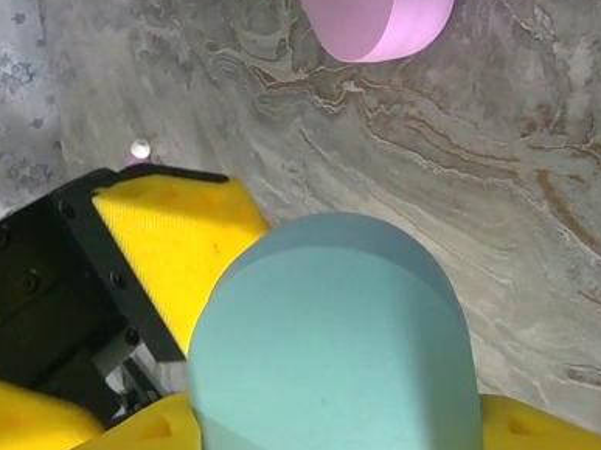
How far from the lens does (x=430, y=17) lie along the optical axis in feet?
0.480

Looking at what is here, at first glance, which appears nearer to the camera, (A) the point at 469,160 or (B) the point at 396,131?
(A) the point at 469,160

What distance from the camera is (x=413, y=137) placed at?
0.177 metres

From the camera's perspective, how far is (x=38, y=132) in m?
0.710

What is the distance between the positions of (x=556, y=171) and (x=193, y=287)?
0.102 m

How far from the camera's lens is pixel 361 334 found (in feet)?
0.255

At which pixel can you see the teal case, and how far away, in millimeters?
(334, 405), 79 millimeters

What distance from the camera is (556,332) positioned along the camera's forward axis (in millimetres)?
147

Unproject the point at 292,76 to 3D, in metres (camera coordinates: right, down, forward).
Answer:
(-0.003, -0.056, 0.230)

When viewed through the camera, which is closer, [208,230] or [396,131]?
[208,230]

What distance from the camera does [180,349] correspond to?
194 mm

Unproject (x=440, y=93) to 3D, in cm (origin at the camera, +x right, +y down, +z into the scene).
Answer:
(3.9, -3.6, 16.4)

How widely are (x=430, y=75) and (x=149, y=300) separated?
10.7 centimetres

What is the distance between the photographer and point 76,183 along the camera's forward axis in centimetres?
19.0

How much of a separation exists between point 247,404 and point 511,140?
0.099 meters

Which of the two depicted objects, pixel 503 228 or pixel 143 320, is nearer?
pixel 503 228

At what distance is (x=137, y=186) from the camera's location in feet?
0.598

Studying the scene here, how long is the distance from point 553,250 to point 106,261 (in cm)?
12.9
